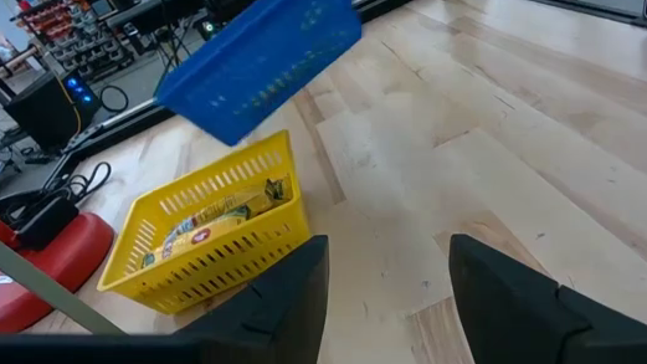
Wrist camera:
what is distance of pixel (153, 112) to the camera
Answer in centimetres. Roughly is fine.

It's about 73cm away.

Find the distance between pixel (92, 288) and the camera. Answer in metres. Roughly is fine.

The depth is 0.40m.

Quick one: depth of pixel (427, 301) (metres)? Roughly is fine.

It's roughly 0.23m from the lens.

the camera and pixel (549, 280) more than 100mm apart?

no

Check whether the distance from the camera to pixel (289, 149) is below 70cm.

yes

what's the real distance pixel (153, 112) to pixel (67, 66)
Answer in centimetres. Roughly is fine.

roughly 549cm

